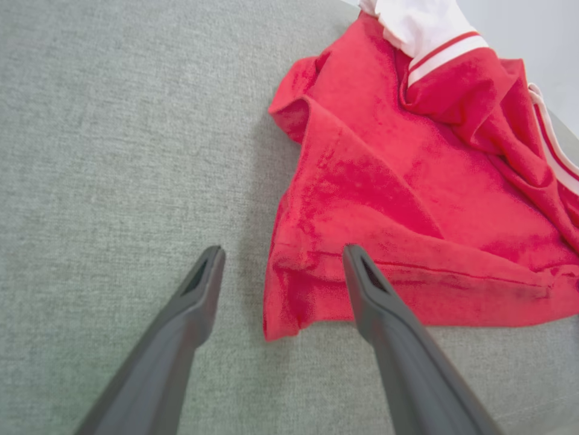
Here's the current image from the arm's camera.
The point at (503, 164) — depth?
227 millimeters from the camera.
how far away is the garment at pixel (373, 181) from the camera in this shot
The garment at pixel (373, 181) sits about 151 millimeters away.
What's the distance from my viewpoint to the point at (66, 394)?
83 millimeters or so.
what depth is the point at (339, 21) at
That's 251 millimeters.
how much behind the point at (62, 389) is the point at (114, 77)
The gap is 46 millimeters.
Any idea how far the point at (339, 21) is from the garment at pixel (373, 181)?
Looks like 180 millimeters.
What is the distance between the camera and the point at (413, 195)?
161 millimeters, roughly.
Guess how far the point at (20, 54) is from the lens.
Around 115 millimeters.
